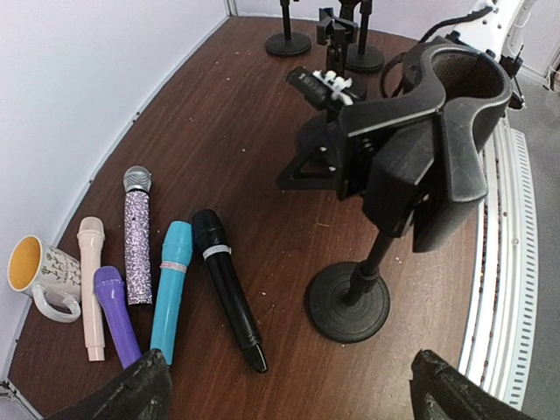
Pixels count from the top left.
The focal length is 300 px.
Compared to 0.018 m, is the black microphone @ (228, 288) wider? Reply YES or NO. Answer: YES
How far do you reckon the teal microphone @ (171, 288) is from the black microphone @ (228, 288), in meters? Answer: 0.082 m
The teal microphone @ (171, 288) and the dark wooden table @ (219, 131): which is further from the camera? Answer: the dark wooden table
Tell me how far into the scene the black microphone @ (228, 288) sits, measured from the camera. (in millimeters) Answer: 363 mm
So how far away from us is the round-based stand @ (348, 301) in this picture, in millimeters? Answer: 349 mm
